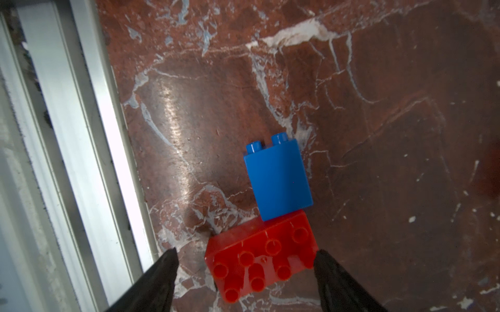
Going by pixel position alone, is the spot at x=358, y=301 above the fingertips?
no
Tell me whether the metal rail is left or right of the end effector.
left
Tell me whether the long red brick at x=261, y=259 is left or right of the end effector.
right
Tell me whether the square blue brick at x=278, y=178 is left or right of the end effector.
right
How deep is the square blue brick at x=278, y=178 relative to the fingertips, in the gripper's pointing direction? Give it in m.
0.023
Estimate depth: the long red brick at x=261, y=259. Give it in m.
0.103
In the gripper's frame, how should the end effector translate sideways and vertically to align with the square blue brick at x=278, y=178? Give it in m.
0.021 right, 0.032 up
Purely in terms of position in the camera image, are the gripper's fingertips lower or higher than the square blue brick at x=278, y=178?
lower
